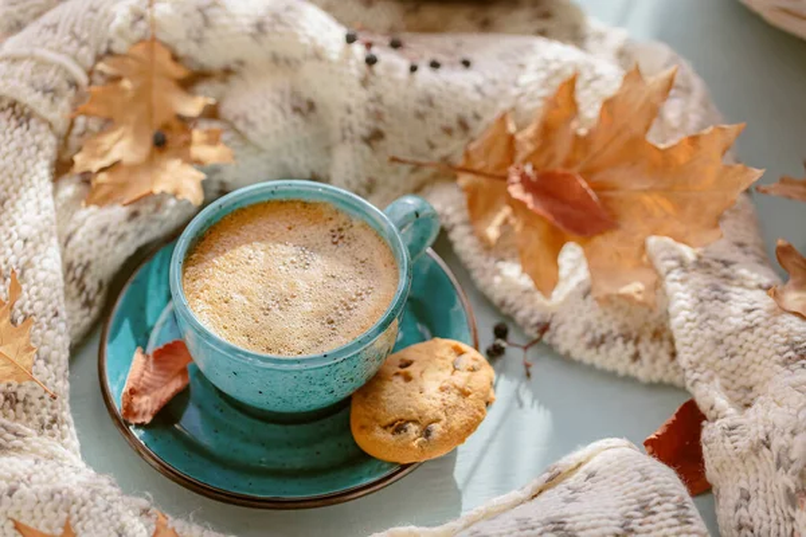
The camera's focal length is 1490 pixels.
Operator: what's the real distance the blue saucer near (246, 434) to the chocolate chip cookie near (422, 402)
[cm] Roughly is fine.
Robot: 7 cm
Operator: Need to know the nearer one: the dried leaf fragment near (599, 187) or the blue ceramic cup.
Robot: The blue ceramic cup
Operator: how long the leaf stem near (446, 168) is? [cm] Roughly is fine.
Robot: 5 cm
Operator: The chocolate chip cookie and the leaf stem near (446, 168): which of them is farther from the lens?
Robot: The leaf stem
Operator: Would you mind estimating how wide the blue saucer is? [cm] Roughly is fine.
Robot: 14 cm
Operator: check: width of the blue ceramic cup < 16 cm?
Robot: Yep
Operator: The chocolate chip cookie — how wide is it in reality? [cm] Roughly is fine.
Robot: 6 cm
